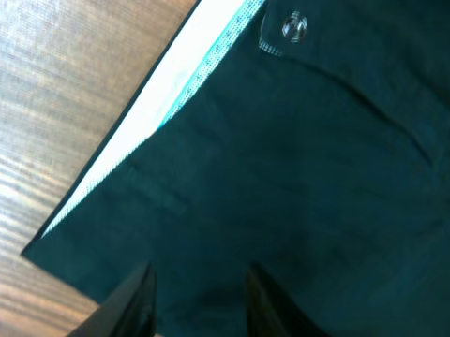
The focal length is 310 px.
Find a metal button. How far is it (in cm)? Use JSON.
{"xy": [294, 23], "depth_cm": 18.1}
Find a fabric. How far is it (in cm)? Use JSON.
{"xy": [318, 172], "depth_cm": 21.3}
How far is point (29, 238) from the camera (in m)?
0.19
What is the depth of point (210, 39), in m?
0.18
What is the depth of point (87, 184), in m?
0.19
